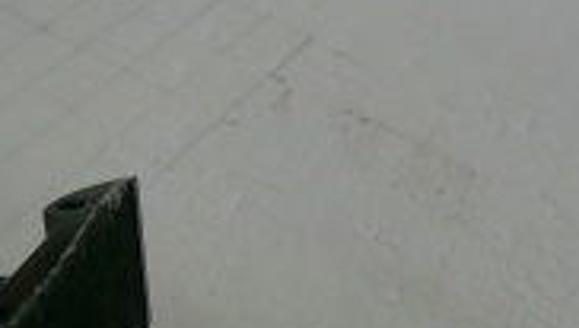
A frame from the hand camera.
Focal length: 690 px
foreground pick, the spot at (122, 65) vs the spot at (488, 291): the spot at (488, 291)
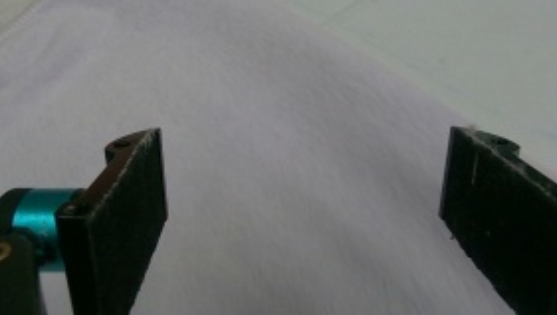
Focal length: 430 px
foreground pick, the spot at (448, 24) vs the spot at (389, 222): the spot at (389, 222)
